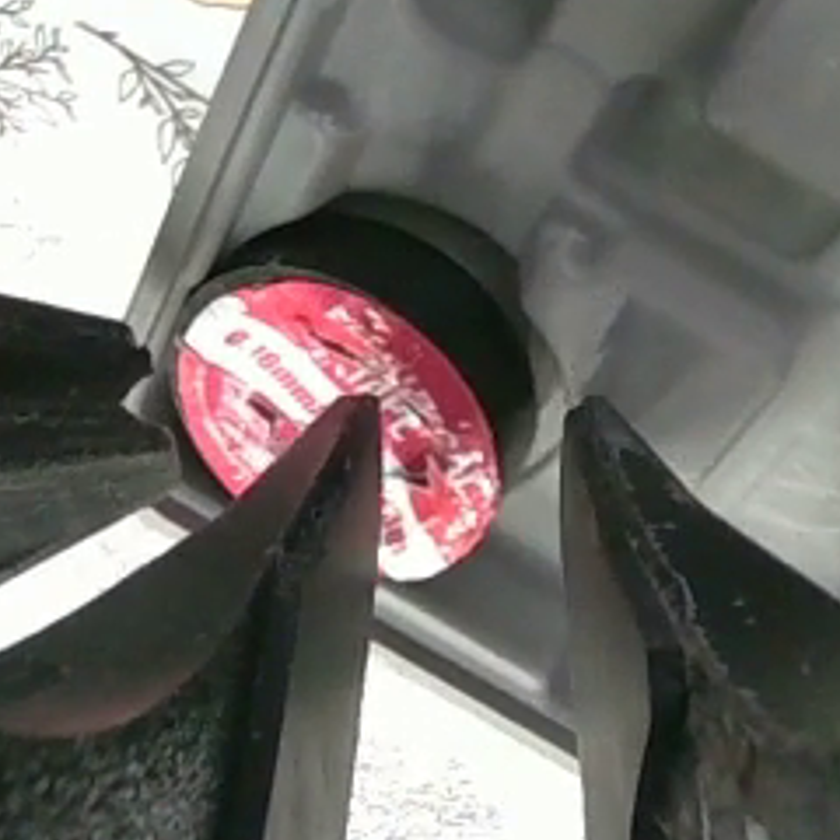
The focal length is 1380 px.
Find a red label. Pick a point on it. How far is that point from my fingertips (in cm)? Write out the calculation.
Where the fingertips would meet: pixel (468, 429), depth ≈ 14.9 cm
Red label: pixel (271, 355), depth ≈ 14.6 cm
Ahead = object depth − fingertip depth = 14.6 − 14.9 = -0.3 cm
Right of the fingertips ≈ -2.1 cm
Down from the fingertips ≈ -0.8 cm
Distance = √(ahead² + right² + down²) = √((-0.3)² + (-2.1)² + (-0.8)²) = 2.3 cm
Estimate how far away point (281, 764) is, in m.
0.077
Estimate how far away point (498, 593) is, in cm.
17.0
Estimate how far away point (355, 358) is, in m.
0.142
